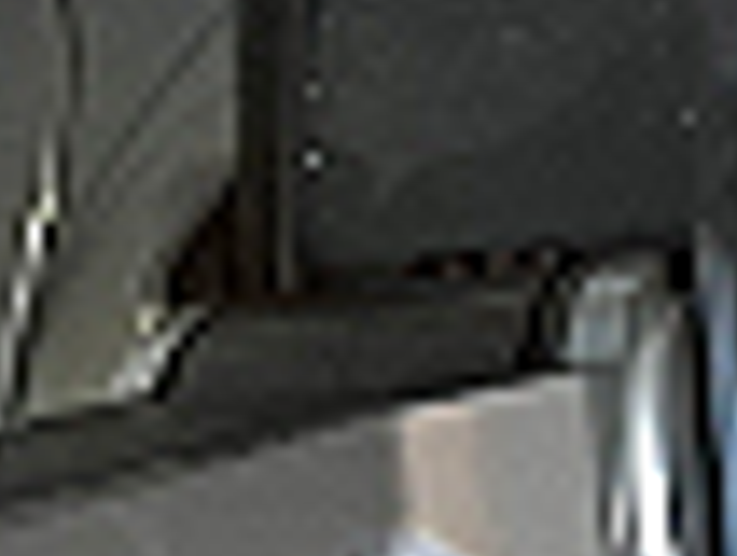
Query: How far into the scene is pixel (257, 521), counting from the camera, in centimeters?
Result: 22.1 centimeters
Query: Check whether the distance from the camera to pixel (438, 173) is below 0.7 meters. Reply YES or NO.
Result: YES
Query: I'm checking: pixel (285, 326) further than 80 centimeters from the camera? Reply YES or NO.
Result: NO
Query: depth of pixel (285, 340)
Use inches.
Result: 15.4 inches
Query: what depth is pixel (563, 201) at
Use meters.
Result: 0.455 meters
